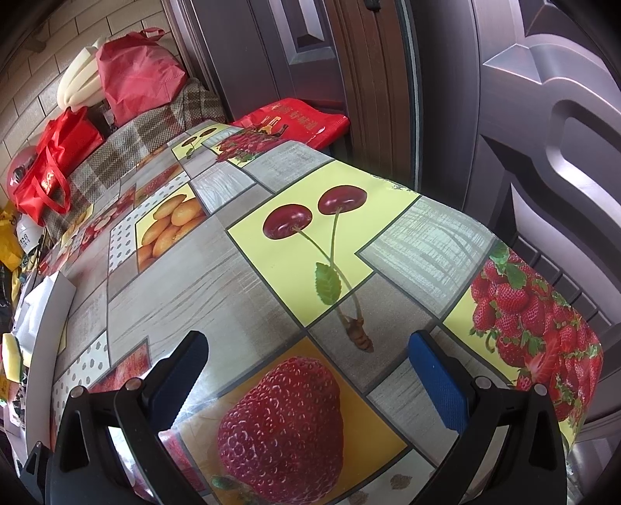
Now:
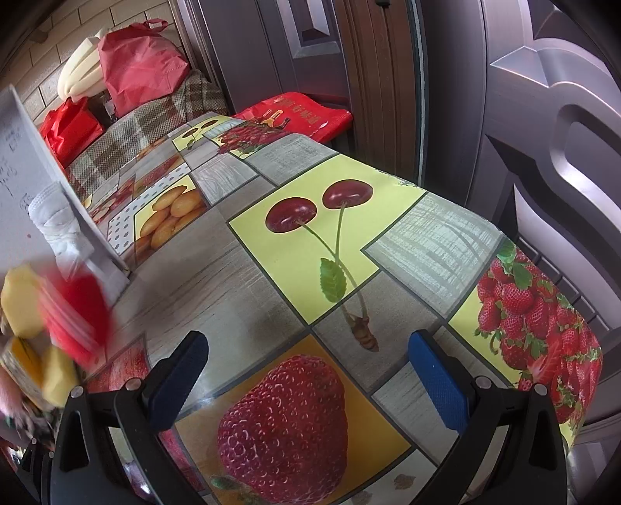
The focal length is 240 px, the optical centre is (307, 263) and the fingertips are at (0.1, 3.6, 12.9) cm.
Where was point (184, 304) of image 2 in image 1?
[185, 310]
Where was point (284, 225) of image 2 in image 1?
[281, 231]
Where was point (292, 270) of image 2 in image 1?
[288, 275]
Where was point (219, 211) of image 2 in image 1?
[218, 219]
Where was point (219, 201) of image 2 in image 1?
[218, 210]
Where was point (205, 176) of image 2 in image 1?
[204, 185]
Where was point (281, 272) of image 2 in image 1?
[277, 277]
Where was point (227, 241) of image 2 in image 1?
[226, 248]
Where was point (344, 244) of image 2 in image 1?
[339, 248]
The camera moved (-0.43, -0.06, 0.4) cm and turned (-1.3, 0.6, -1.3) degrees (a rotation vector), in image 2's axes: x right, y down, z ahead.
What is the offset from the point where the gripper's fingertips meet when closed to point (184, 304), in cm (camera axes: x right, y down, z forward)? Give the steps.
Same point in image 1: (185, 310)
Lens distortion: too large to triangulate
Estimated depth: about 15.4 cm
Right of the camera: about -8.8 cm
Down from the camera: about 2.9 cm
Offset = (right, down, depth) - fingertips = (-8.8, 2.9, 15.4) - (0.1, 3.6, 12.9) = (-8.9, -0.7, 2.5) cm
Would closing now pinch that exact spot? no
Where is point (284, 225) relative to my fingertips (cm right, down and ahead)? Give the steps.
Same point in image 1: (281, 231)
Lens distortion: small
With the camera's turn undone = (281, 231) rotated by (1.3, -0.6, 1.3) degrees = (279, 225)
Shift in x = 279 - 284 = -5 px, too small to triangulate
Estimated depth: about 17.6 cm
Right of the camera = (x - centre x) * depth / focal length = (284 - 307) * 17.6 / 240 = -1.7 cm
Down from the camera = (y - centre y) * depth / focal length = (225 - 263) * 17.6 / 240 = -2.8 cm
Offset = (right, down, depth) - fingertips = (-1.7, -2.8, 17.6) - (0.1, 3.6, 12.9) = (-1.8, -6.4, 4.7) cm
Would closing now pinch that exact spot? no
